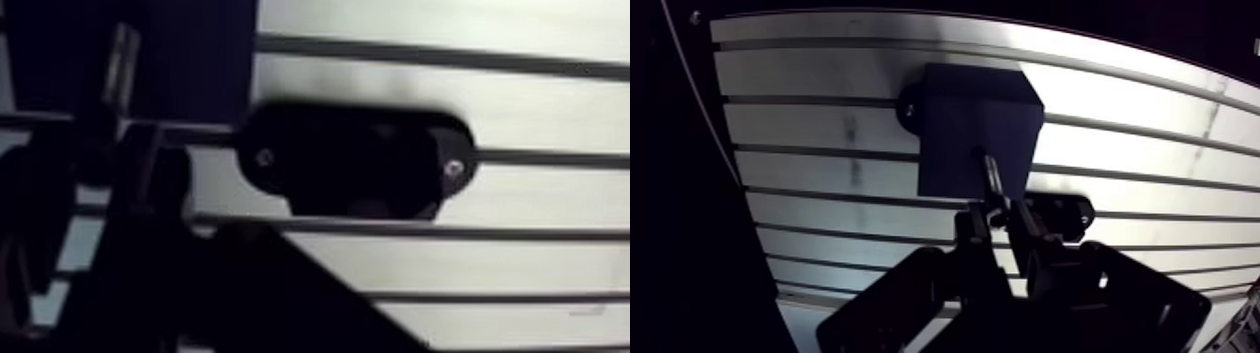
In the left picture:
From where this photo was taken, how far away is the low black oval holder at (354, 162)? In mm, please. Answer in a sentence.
The camera is 330 mm from the low black oval holder at (354, 162).

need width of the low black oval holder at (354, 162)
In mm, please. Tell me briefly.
Close to 47 mm.

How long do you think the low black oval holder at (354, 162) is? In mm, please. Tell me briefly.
Best guess, 105 mm.

